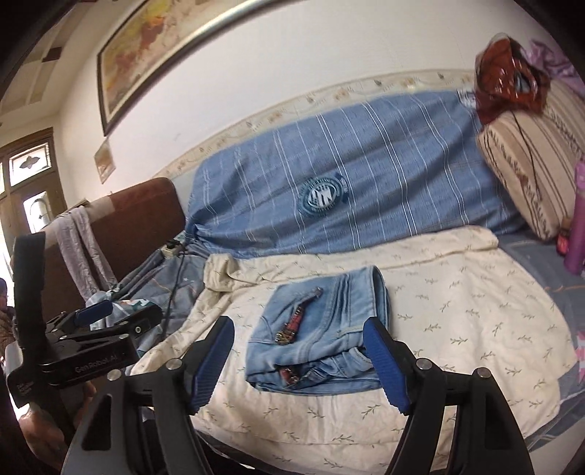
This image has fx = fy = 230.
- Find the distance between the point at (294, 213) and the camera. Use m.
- about 0.63 meters
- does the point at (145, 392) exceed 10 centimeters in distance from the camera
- no
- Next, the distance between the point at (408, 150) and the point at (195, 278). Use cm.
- about 74 centimeters
